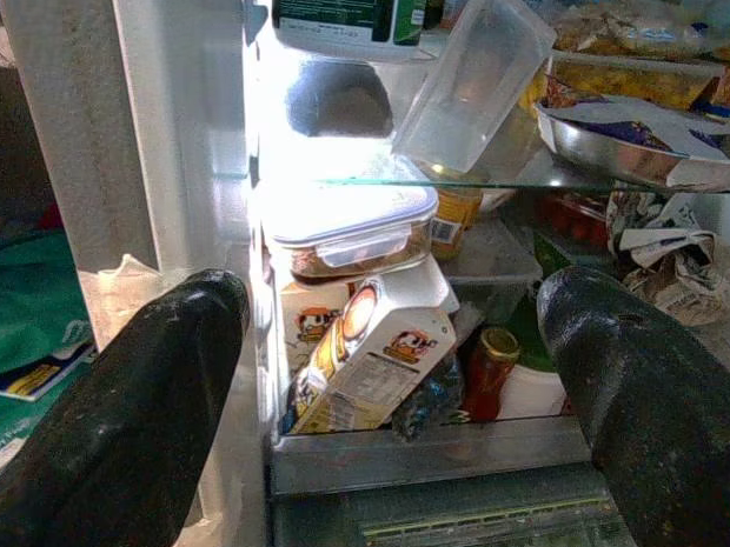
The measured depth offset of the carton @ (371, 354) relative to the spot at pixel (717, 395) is three hundred twenty-four millimetres.
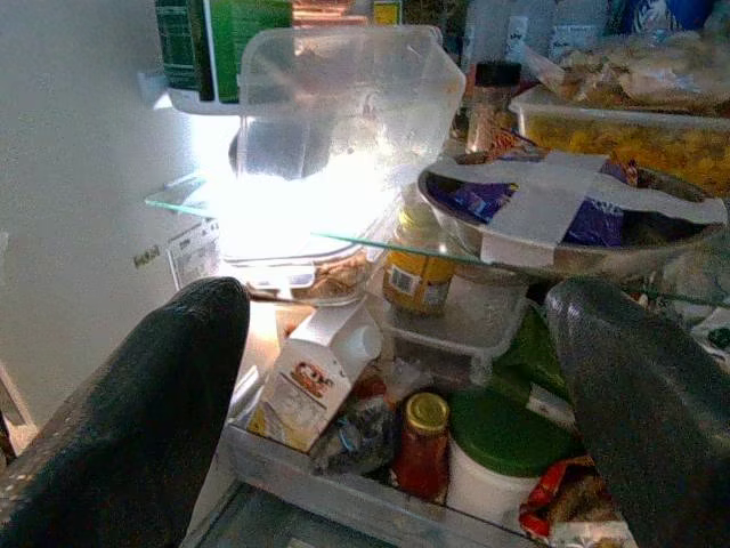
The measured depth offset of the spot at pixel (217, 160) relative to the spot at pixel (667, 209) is one hundred fifty-three millimetres.
